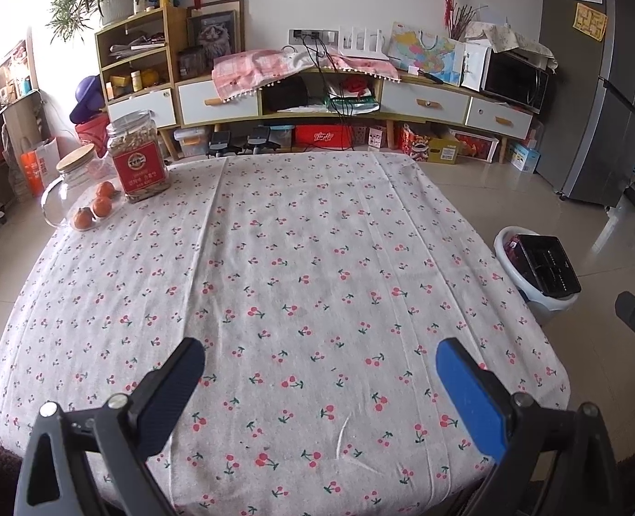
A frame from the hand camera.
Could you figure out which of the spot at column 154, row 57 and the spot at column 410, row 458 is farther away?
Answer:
the spot at column 154, row 57
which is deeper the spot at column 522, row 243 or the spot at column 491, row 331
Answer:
the spot at column 522, row 243
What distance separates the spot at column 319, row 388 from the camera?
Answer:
9.0 in
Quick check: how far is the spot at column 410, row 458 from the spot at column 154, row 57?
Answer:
67.4 in
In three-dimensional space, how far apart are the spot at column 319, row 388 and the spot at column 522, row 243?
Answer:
14.9 in
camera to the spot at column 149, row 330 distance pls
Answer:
10.1 in
